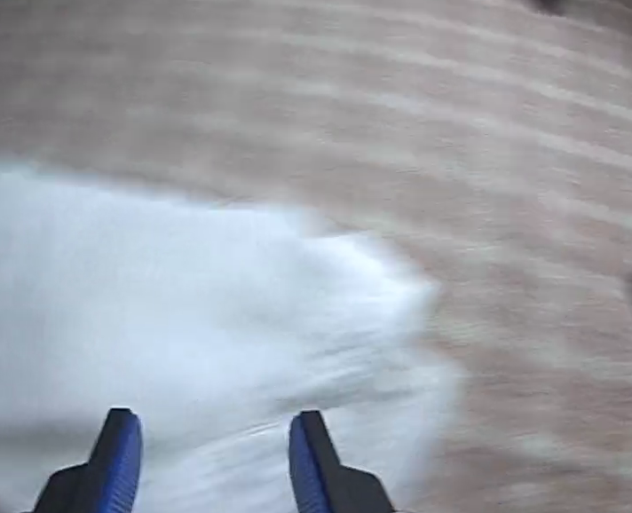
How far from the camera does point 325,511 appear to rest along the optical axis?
0.268 feet

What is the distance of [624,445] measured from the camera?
0.194m

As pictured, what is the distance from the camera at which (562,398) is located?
0.206 m

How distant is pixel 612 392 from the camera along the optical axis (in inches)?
8.10

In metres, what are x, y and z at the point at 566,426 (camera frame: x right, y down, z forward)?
(0.106, 0.067, 0.200)

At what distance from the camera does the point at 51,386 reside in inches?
6.72

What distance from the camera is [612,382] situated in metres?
0.208

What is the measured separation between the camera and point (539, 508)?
0.600ft

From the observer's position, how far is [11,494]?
0.493 feet

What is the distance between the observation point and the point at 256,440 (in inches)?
6.36
